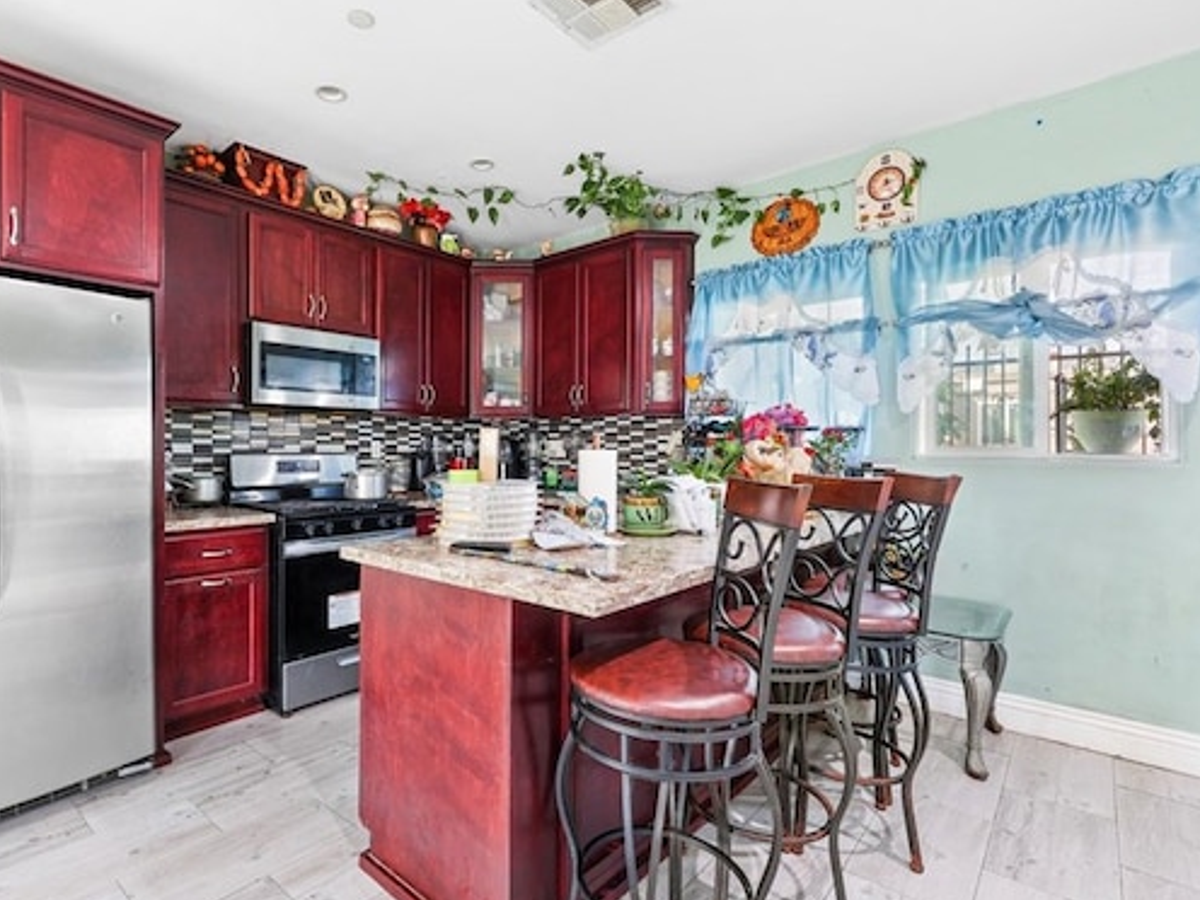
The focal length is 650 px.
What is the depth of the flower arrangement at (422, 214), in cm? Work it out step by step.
Edge pixels: (399, 205), (452, 218)
Actual span: about 33.5 cm
Span in the image = sqrt((452 - 399)^2 + (218 - 205)^2) = 55 px
Depth = focal length * actual span / span in the image = 650 * 33.5 / 55 = 395.9 cm
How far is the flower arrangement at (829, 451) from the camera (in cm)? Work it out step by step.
Edge pixels: (808, 444), (854, 444)
Actual span: about 20.3 cm
Span in the image = 854 - 808 = 46 px
Depth = focal length * actual span / span in the image = 650 * 20.3 / 46 = 286.8 cm
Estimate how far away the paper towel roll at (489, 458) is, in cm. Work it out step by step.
Edge pixels: (489, 426), (489, 482)
Actual span: about 16.2 cm
Span in the image = 482 - 426 = 56 px
Depth = focal length * actual span / span in the image = 650 * 16.2 / 56 = 188.0 cm
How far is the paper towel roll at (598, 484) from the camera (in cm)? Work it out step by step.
Edge pixels: (599, 446), (599, 528)
Actual span: about 25.2 cm
Span in the image = 528 - 446 = 82 px
Depth = focal length * actual span / span in the image = 650 * 25.2 / 82 = 199.8 cm
